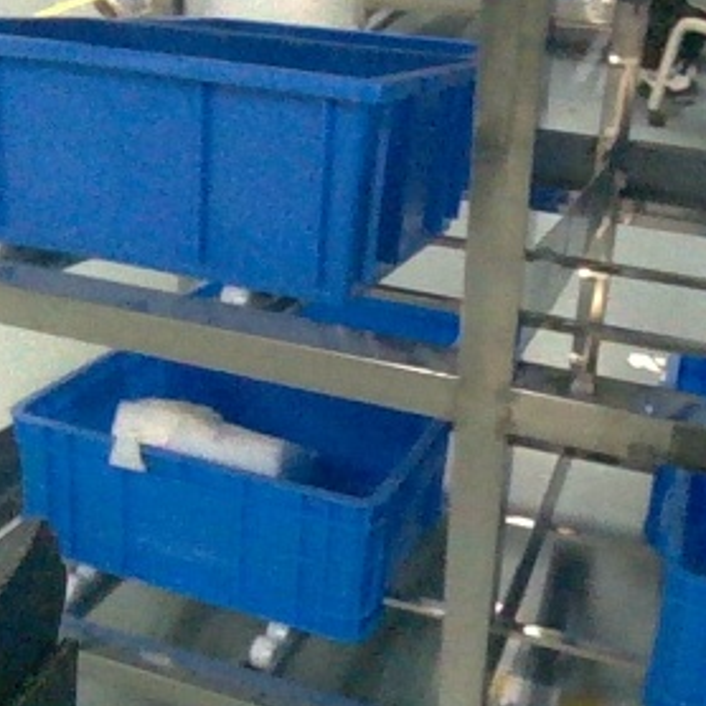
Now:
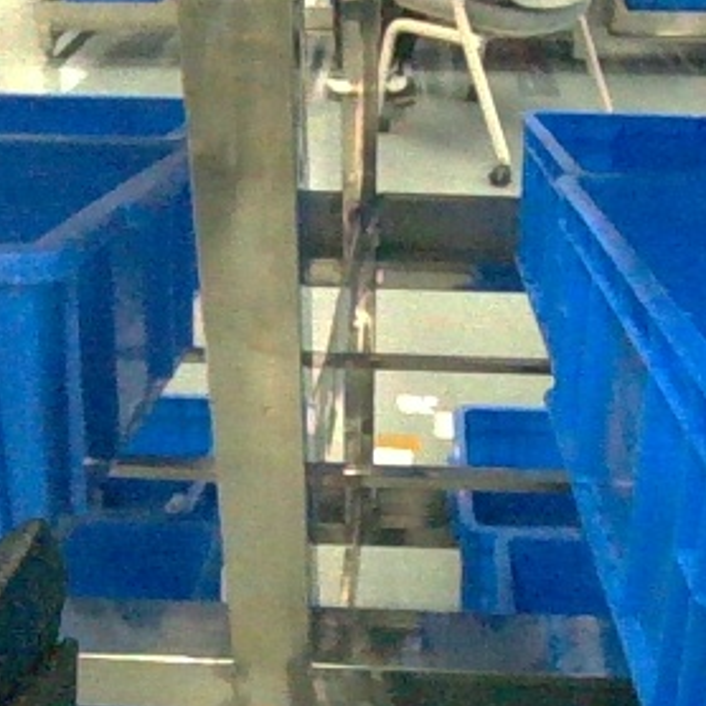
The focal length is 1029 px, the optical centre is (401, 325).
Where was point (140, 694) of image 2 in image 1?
[392, 394]
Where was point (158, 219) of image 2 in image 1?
[448, 103]
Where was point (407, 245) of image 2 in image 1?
[650, 189]
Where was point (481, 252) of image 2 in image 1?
out of view
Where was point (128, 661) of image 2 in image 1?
[388, 367]
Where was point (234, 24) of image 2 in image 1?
out of view
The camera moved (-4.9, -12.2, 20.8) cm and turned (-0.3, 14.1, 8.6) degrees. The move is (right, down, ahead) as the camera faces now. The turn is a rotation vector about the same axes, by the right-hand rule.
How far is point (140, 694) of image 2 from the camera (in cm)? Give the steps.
Same point in image 1: (392, 394)
Lens distortion: small
With the camera's turn undone = (392, 394) rotated by (0.3, -14.1, -8.6) degrees = (145, 411)
Shift in y = 411 − 694 = -283 px
Pixels from centre = 411 − 325 = 86 px
Depth = (focal length × move down − pixels from centre × move ahead) / shift = (1029 × (-12.2) − 86 × 20.8) / (-283) = (-12553.8 − 1788.8) / (-283) = -14342.6 / (-283) = 50.7 cm
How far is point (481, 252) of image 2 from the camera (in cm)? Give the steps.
Same point in image 1: out of view, so can't triangulate
Estimated depth ≈ 122.9 cm
